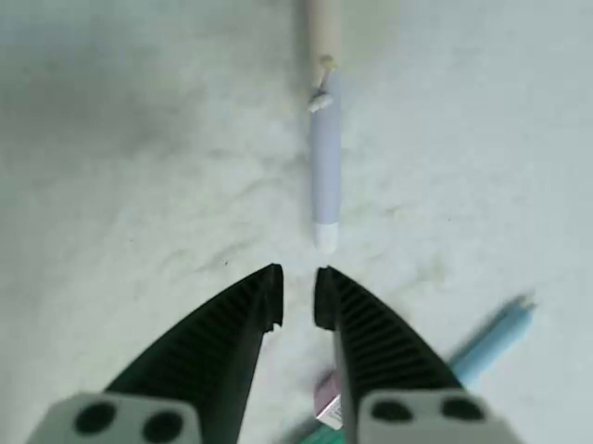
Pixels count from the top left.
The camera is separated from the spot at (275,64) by 17.3 centimeters.
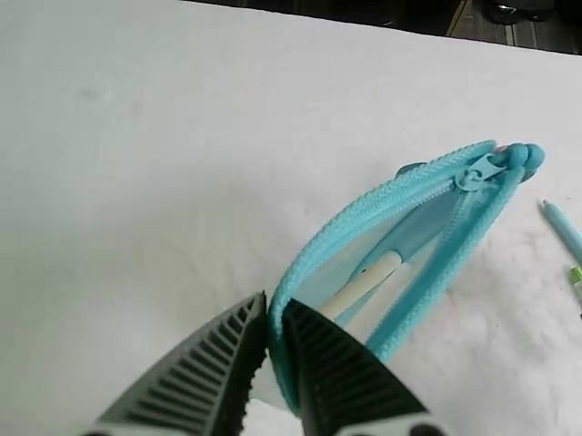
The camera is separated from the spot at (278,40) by 44.2 centimeters.
